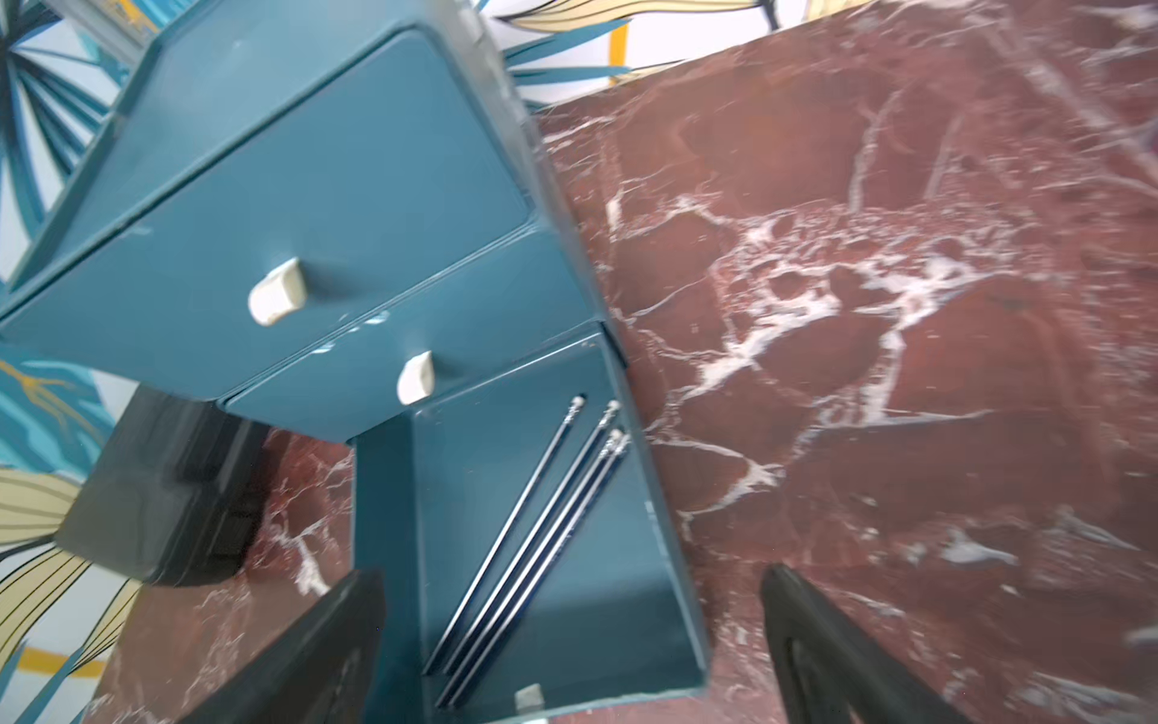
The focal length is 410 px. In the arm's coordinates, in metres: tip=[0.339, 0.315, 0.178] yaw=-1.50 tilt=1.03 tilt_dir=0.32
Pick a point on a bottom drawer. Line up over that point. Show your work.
Bottom drawer: at (608, 642)
Spot straight below the gripper: (679, 598)
Gap right in the picture ≈ -0.042 m
Gap up in the picture ≈ -0.020 m
Picture right, in the arm's axes = (cos(yaw), sin(yaw)) = (cos(-1.50), sin(-1.50)) = (0.071, -0.997)
Picture up, in the arm's axes = (-sin(yaw), cos(yaw)) = (0.997, 0.071)
Move = gap right * picture right + gap up * picture up = -0.042 * (0.071, -0.997) + (-0.020) * (0.997, 0.071) = (-0.023, 0.040) m
New position = tip + move = (0.339, 0.315) + (-0.023, 0.040) = (0.316, 0.355) m
Distance to move = sqrt((-0.023)^2 + 0.040^2) = 0.046 m
Already lined up (within 0.02 m)? 0.046 >= 0.02, so no
